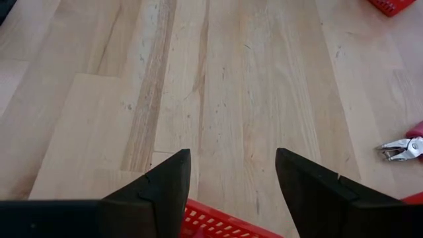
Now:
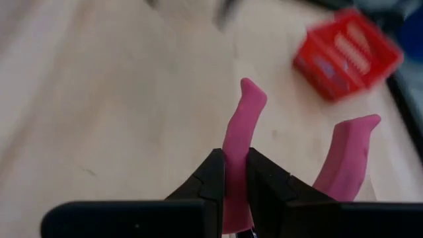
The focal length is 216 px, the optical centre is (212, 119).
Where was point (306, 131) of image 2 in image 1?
[372, 35]
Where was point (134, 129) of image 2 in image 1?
[264, 27]
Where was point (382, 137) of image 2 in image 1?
out of view
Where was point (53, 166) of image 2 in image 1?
[228, 42]
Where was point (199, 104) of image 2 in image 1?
[297, 15]
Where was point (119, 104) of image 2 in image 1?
[251, 14]
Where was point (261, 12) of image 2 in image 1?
out of view
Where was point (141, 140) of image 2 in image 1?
[269, 33]
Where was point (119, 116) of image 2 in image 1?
[253, 20]
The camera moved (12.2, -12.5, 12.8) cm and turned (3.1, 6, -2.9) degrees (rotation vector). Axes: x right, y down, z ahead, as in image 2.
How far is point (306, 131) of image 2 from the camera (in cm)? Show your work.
Same point in image 1: (372, 35)
Lens distortion: small
With the camera's turn undone = (372, 35) rotated by (-3.1, -6, 2.9) degrees = (340, 60)
Disparity in y = 60 − 131 = -71 px
Pixels from centre = 60 − 119 = -59 px
Depth = (focal length × move down − pixels from centre × move ahead) ÷ disparity = (216 × (-12.5) − (-59) × 12.8) ÷ (-71) = (-2700 − (-755.2)) ÷ (-71) = -1944.8 ÷ (-71) = 27.4 cm
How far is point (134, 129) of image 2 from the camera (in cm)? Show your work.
Same point in image 1: (264, 27)
Lens distortion: small
With the camera's turn undone = (264, 27) rotated by (-3.1, -6, 2.9) degrees = (244, 44)
Disparity in x = 244 − 134 = 110 px
Pixels from centre = 244 − 212 = 32 px
Depth = (focal length × move right − pixels from centre × move ahead) ÷ disparity = (216 × 12.2 − 32 × 12.8) ÷ 110 = (2635.2 − 409.6) ÷ 110 = 2225.6 ÷ 110 = 20.2 cm
